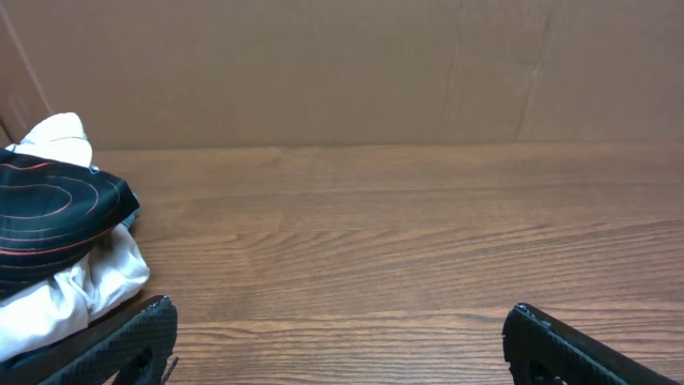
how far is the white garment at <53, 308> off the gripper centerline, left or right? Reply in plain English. The left/right displacement of the white garment at <53, 308> relative to the tool tip is 19.7 cm left.
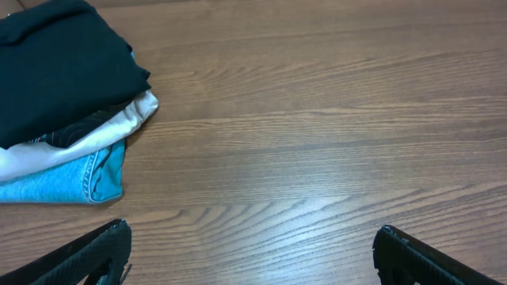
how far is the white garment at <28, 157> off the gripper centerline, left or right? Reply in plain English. The left/right displacement of the white garment at <28, 157> relative to the tool tip is 30.9 cm left.
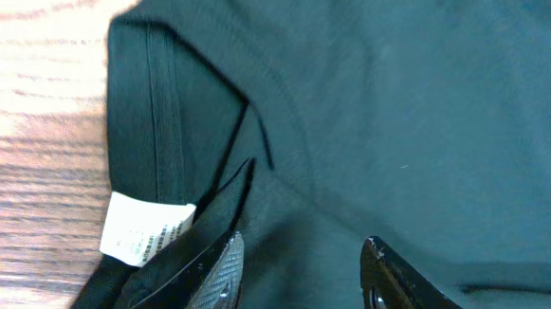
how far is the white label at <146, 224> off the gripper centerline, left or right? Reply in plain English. The left/right displacement of the white label at <146, 224> relative to the tool tip is 6.7 cm left.
